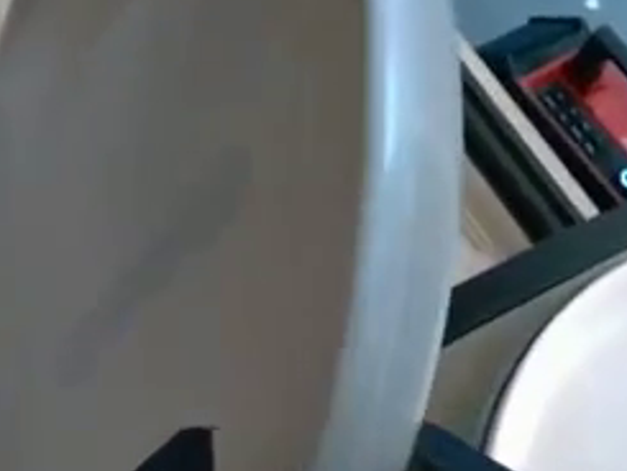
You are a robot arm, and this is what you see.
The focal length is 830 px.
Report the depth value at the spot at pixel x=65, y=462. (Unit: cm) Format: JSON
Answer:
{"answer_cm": 16.8}
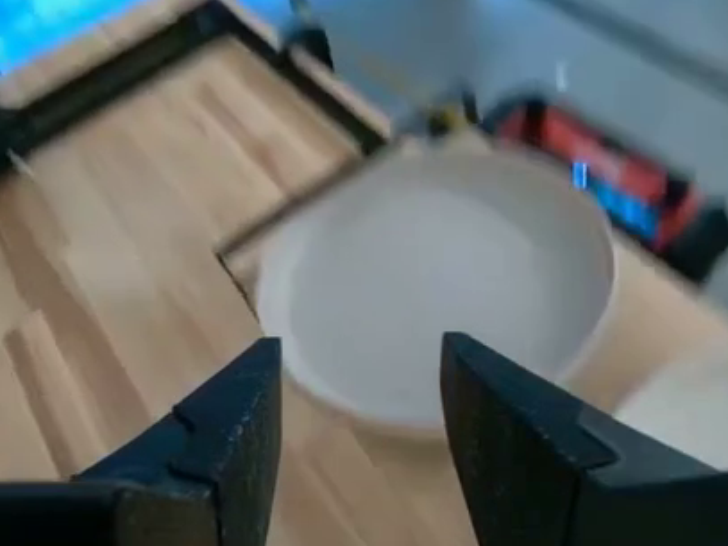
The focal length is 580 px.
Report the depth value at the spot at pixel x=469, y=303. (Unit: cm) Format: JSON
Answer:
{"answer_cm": 33.8}
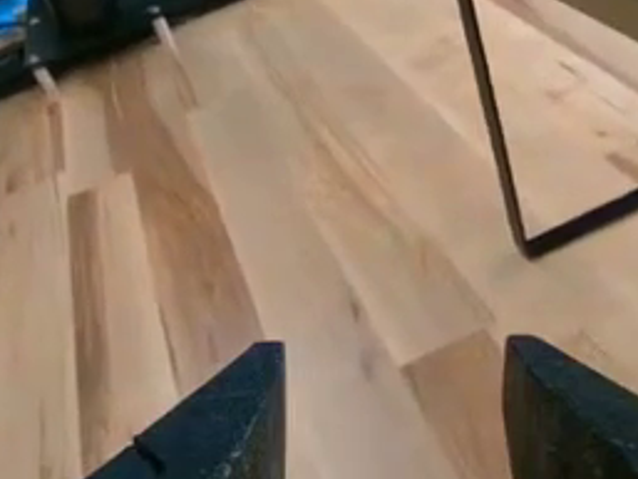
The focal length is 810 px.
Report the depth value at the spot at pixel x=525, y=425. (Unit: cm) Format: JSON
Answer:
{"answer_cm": 9.5}
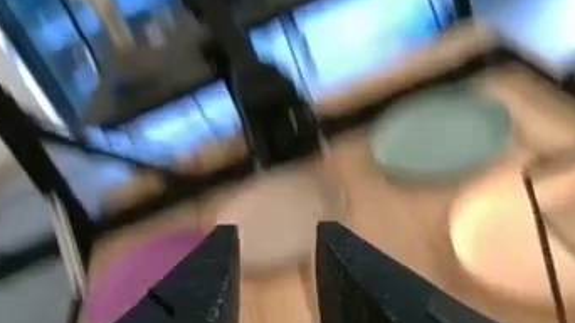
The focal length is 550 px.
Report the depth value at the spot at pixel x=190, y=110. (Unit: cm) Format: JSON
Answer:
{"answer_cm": 118.3}
